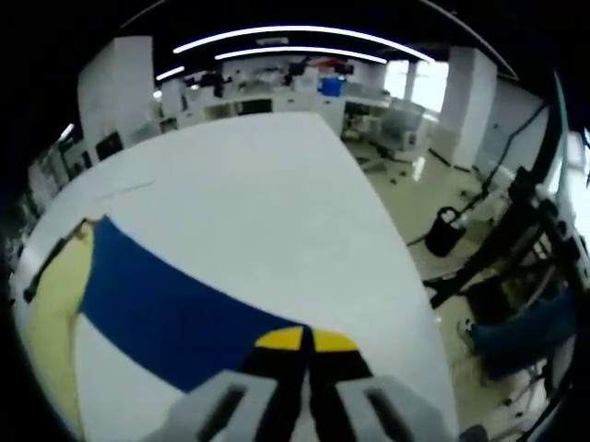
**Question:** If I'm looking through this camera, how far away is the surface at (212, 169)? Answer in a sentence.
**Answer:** Looking through the camera, the surface at (212, 169) is about 33.5 centimetres away.

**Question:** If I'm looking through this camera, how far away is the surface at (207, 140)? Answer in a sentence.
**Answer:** Looking through the camera, the surface at (207, 140) is about 49.4 centimetres away.

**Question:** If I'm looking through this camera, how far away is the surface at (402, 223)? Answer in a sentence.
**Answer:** Looking through the camera, the surface at (402, 223) is about 136.1 centimetres away.

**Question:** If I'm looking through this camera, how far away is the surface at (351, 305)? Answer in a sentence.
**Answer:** Looking through the camera, the surface at (351, 305) is about 15.7 centimetres away.

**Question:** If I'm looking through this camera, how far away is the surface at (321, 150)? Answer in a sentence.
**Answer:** Looking through the camera, the surface at (321, 150) is about 39.6 centimetres away.

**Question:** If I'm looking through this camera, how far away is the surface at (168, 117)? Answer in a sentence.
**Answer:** Looking through the camera, the surface at (168, 117) is about 157.6 centimetres away.

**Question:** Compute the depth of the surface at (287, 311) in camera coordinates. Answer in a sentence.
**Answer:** The camera sees the surface at (287, 311) at a depth of 15.3 centimetres.

